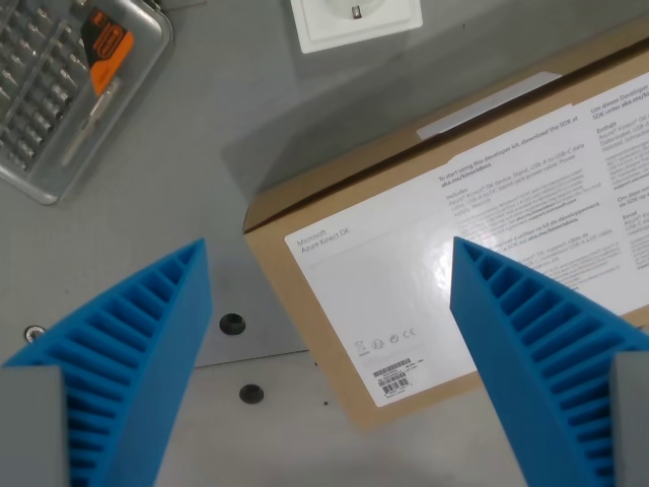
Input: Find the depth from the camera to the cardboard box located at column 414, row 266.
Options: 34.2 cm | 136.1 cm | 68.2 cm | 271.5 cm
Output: 34.2 cm
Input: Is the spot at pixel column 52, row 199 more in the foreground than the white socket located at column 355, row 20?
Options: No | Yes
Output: No
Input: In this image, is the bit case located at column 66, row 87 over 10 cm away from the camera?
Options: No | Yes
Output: Yes
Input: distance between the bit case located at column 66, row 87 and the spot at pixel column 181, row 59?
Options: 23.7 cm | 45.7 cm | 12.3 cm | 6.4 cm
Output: 6.4 cm
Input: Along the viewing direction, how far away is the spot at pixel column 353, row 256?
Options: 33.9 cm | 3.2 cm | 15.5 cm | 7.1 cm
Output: 33.9 cm
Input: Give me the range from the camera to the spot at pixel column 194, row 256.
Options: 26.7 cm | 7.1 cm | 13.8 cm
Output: 13.8 cm
